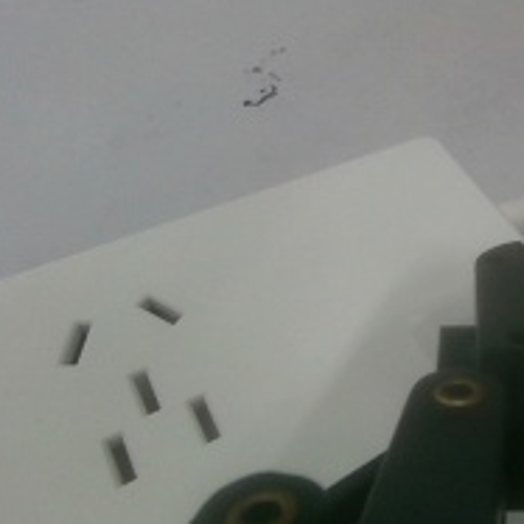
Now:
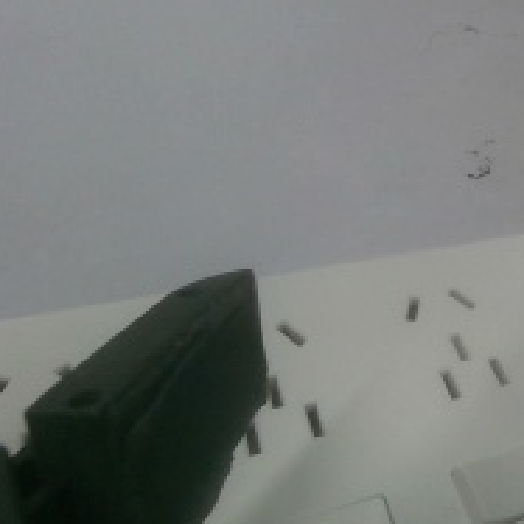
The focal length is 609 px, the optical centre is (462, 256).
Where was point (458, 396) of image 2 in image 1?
[131, 478]
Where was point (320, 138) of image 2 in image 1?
[29, 87]
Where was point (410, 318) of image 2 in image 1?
[70, 358]
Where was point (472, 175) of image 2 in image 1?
[249, 101]
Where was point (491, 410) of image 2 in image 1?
[184, 488]
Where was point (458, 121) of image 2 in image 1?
[233, 30]
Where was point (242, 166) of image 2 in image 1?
out of view
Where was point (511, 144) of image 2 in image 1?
[307, 49]
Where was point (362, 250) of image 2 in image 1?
[77, 241]
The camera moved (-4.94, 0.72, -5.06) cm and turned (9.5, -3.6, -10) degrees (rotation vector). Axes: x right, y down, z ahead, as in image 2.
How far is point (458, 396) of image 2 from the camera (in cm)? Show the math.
Same point in image 1: (131, 478)
Lens distortion: small
Corrected for the turn = (131, 478) rotated by (-9.5, 3.6, 10) degrees = (115, 528)
Shift in x = 115 - 458 = -343 px
Pixels from centre = 115 - 462 = -347 px
Depth = (focal length * move right - pixels from centre * move ahead) / shift = (609 * (-4.94) - (-347) * (-5.06)) / (-343) = (-3008.46 - 1755.82) / (-343) = -4764.28 / (-343) = 13.9 cm
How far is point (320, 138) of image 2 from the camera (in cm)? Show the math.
Same point in image 1: (29, 87)
Lens distortion: too large to triangulate
Depth: about 23.6 cm
